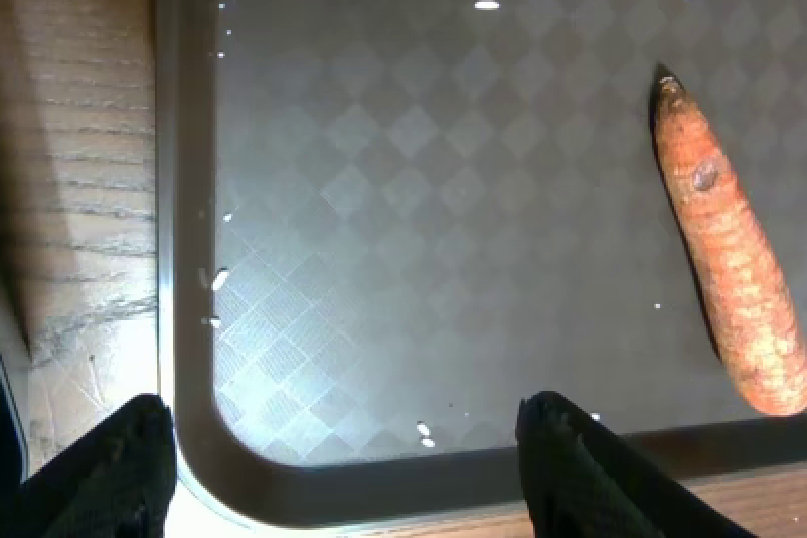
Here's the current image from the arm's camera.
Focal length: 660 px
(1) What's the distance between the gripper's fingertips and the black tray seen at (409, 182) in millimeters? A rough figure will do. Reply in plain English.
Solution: The gap from the gripper tips to the black tray seen at (409, 182) is around 107 mm.
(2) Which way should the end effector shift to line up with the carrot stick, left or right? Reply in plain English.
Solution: Compared with the jaws, the carrot stick is off to the right.
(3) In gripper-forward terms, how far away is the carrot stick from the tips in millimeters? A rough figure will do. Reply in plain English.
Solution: Moving straight along its axis, the tool tip reaches the level of the carrot stick after 105 mm.
